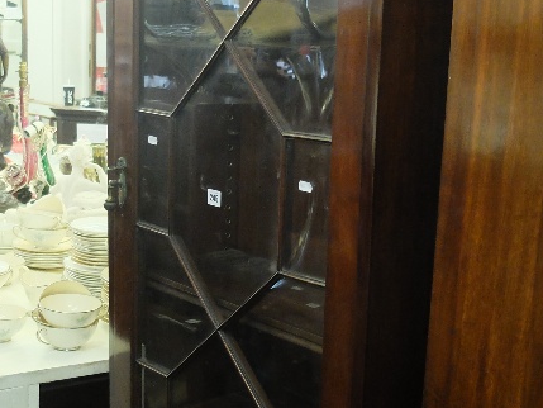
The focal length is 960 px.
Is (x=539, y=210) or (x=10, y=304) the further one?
(x=10, y=304)

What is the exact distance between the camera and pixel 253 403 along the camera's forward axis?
130 centimetres

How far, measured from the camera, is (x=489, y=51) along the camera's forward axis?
0.98 metres

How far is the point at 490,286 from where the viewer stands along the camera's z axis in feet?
3.31

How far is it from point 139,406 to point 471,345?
680mm

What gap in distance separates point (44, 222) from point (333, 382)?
142 cm

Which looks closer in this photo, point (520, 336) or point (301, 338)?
point (520, 336)

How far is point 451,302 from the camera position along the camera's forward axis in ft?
3.46

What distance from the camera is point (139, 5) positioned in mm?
1411

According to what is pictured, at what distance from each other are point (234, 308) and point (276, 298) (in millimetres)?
86

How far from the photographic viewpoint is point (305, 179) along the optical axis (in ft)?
3.90

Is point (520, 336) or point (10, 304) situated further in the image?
point (10, 304)

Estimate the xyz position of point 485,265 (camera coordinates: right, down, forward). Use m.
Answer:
(0.23, 0.07, 1.01)

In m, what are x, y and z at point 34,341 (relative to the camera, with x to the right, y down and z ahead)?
(-0.48, 0.28, 1.93)

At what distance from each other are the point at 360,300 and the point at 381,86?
0.25m

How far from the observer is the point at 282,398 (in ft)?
4.12

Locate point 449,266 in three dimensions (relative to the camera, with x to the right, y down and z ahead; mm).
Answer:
(196, 69, 1053)

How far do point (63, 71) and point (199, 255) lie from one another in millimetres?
8793

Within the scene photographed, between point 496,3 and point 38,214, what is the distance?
1673 mm

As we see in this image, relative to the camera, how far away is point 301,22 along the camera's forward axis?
1171 millimetres

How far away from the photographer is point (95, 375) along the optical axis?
75.1 inches

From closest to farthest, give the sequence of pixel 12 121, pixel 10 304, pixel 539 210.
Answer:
pixel 539 210
pixel 10 304
pixel 12 121

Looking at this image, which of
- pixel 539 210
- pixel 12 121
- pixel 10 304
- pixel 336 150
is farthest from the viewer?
pixel 12 121
